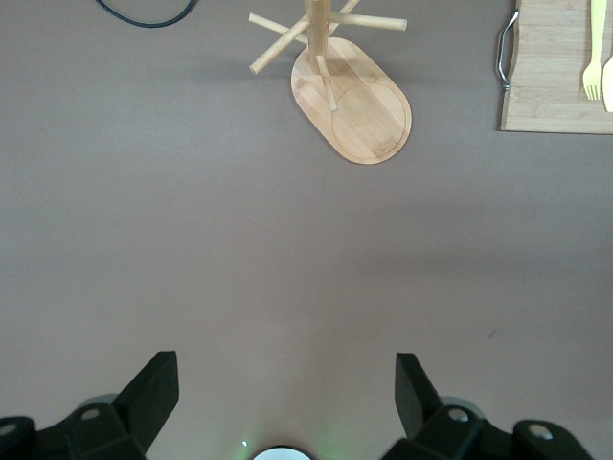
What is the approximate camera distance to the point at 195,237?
648 millimetres

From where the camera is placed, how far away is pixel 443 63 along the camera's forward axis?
58.9 centimetres

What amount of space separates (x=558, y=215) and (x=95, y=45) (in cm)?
81.9

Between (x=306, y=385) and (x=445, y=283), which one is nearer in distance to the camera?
(x=445, y=283)

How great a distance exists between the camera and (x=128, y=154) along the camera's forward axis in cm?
62.3

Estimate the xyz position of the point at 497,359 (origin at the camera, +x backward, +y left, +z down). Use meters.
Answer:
(-0.685, -0.350, 0.234)

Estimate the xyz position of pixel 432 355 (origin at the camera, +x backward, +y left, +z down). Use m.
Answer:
(-0.686, -0.228, 0.224)

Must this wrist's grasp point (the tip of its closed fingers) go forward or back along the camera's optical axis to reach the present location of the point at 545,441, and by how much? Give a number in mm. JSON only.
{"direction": "back", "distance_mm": 72}

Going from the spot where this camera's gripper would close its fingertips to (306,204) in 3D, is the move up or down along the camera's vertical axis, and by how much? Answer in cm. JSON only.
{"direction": "up", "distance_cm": 11.3}

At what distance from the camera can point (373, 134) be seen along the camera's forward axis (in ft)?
1.976

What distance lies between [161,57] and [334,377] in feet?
2.068

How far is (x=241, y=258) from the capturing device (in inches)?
25.76

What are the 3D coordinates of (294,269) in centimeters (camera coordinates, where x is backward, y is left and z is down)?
(-65.7, 2.7, 6.3)

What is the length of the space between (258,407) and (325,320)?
0.222 meters

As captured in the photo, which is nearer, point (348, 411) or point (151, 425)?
point (151, 425)

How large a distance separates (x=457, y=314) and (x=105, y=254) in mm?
640

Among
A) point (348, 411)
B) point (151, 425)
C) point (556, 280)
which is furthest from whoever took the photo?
point (348, 411)

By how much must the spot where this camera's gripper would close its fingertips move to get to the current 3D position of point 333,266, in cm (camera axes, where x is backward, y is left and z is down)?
(-49.1, -5.3, -0.5)

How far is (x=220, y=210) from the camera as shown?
0.639 m

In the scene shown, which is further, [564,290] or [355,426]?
[355,426]

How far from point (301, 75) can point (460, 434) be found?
1.902 feet

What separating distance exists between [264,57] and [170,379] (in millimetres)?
306

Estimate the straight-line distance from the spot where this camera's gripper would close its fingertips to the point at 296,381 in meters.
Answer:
0.579

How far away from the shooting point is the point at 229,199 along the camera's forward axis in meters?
0.635

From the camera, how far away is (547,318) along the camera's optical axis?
66.9cm

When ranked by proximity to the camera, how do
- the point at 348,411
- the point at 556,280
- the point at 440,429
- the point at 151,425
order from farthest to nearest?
the point at 348,411 > the point at 556,280 > the point at 151,425 > the point at 440,429

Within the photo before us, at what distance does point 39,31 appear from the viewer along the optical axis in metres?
0.588
